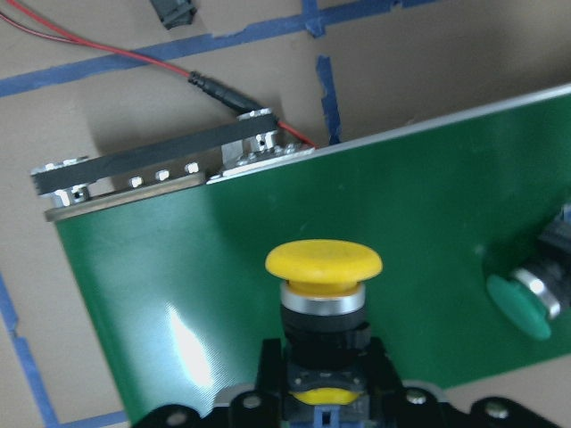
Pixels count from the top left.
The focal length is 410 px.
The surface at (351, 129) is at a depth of 0.27 m.
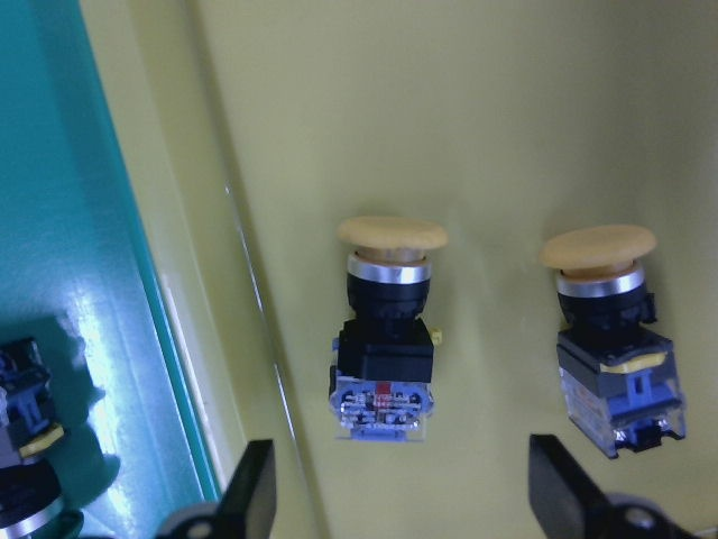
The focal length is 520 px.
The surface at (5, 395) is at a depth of 0.18 m.
